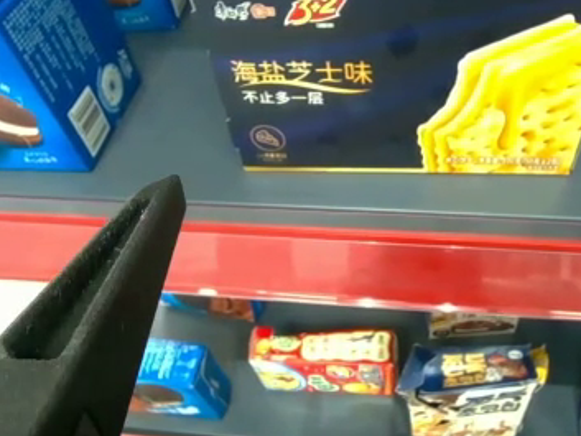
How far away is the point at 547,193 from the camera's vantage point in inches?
9.31

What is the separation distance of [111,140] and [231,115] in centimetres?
8.7

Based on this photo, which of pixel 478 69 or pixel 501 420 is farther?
pixel 501 420

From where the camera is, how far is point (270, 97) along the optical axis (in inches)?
9.14

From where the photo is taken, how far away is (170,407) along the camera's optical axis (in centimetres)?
58.6

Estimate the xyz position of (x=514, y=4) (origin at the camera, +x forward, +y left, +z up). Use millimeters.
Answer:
(183, -79, 75)

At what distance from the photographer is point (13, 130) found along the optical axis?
0.891 ft

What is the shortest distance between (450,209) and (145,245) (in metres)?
0.167

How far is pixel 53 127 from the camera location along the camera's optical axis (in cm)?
26.4

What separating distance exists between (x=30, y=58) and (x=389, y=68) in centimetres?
15.2

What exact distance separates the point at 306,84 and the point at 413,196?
0.071 m

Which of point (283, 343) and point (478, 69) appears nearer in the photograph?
point (478, 69)

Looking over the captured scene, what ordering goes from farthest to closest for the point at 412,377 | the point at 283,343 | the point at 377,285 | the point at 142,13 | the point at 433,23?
the point at 283,343, the point at 412,377, the point at 142,13, the point at 377,285, the point at 433,23

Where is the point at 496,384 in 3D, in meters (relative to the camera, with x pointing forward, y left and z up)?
(0.428, -0.171, -0.138)

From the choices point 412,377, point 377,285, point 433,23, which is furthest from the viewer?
point 412,377

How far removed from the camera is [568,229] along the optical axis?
22.5cm

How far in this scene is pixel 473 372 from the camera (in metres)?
0.437

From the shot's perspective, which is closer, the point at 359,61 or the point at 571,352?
the point at 359,61

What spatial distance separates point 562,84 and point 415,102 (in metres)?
0.058

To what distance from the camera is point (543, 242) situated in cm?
22.3

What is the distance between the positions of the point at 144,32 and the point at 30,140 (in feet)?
0.396

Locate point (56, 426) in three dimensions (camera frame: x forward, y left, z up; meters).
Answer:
(0.073, 0.030, -0.027)

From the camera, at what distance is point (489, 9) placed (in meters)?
0.186
